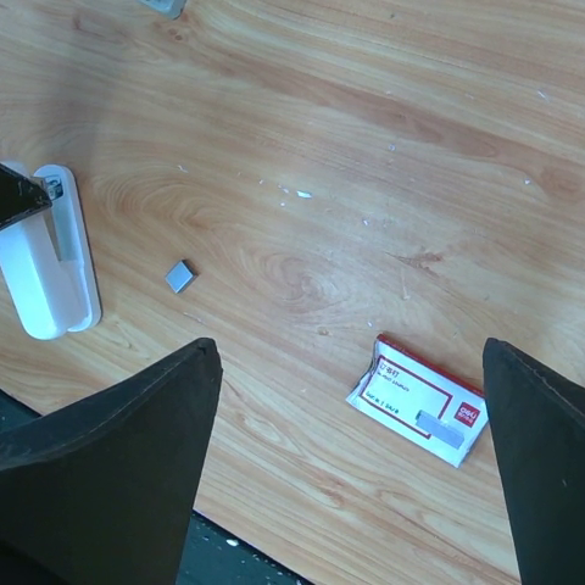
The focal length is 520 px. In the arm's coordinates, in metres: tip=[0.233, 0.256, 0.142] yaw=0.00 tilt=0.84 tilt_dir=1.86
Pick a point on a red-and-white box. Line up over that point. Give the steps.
Red-and-white box: pixel (407, 395)
Where the gripper would land: (419, 305)
Offset right in the picture ≈ -0.004 m
Offset up in the picture ≈ -0.045 m
Picture right, in the arm's axes = (cos(yaw), sin(yaw)) = (cos(0.00), sin(0.00)) = (1.000, 0.000)
Picture up, in the arm's axes = (-sin(yaw), cos(yaw)) = (0.000, 1.000)
Move = offset right * picture right + offset up * picture up = -0.004 * (1.000, 0.000) + (-0.045) * (0.000, 1.000) = (-0.004, -0.045) m
Target = tip + move = (0.233, 0.256) + (-0.004, -0.045) = (0.229, 0.211) m
Length of the move = sqrt((-0.004)^2 + (-0.045)^2) = 0.045 m
Lined up before moving (within 0.02 m)? 0.045 >= 0.02, so no
